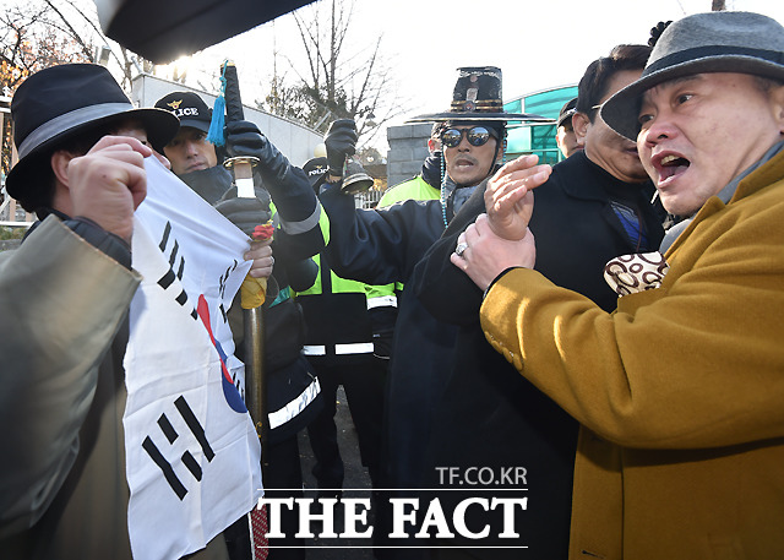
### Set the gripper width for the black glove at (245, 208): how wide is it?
0.12 meters

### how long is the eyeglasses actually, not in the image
0.15 meters

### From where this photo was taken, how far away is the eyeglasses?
1.84 meters

